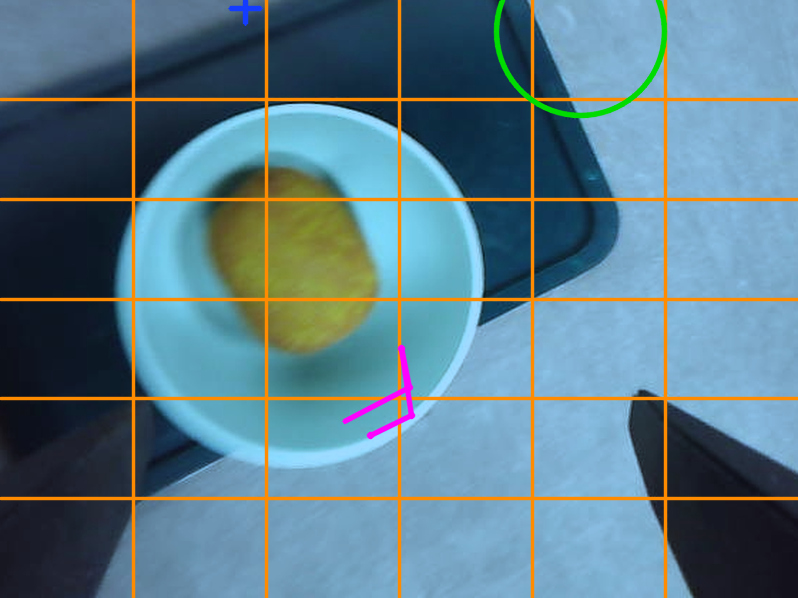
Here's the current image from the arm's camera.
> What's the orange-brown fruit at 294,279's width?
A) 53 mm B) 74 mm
A
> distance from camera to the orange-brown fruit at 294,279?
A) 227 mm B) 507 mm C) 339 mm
A
